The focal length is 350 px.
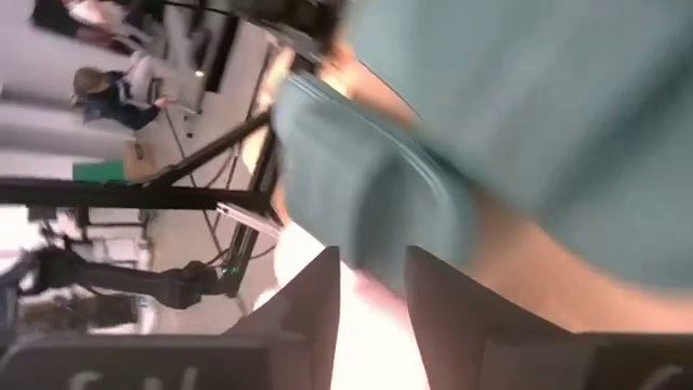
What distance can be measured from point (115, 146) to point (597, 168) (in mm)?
6497

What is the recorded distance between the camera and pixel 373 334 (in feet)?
0.704

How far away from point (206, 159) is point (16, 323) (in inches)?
16.24

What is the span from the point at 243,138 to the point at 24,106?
19.455 feet

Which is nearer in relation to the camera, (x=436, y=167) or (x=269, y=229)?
(x=436, y=167)

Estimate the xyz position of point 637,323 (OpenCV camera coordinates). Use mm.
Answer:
(226, 95, 266)

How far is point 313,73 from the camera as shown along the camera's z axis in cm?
63.8

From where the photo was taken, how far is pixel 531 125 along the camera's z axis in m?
0.196

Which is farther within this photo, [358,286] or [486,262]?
[486,262]

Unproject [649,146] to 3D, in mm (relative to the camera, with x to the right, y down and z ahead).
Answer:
(139, -24, 158)

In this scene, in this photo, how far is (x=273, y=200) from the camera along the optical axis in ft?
2.436

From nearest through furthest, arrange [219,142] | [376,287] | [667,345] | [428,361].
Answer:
[667,345] < [428,361] < [376,287] < [219,142]

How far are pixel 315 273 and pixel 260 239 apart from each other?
0.734 metres

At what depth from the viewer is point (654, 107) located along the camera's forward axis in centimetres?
15.6

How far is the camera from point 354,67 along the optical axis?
54.5 cm

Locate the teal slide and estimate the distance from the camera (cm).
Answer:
(520, 119), 20.0 cm

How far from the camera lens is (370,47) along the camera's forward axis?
29.0 cm

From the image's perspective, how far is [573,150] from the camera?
17.9 cm
